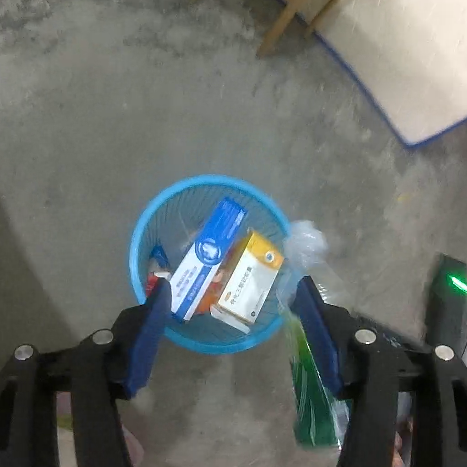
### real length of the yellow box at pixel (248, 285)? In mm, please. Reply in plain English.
127 millimetres, roughly.

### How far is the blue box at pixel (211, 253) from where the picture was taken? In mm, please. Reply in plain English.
Close to 378 millimetres.

